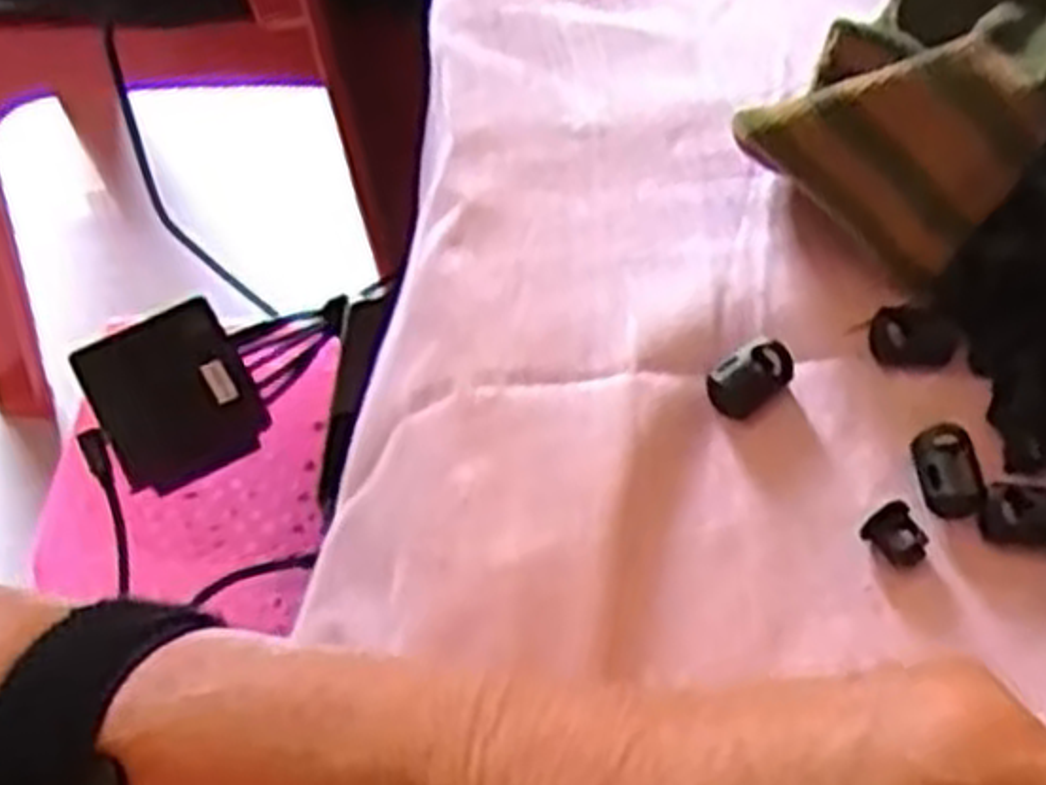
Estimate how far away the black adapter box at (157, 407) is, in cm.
69.0
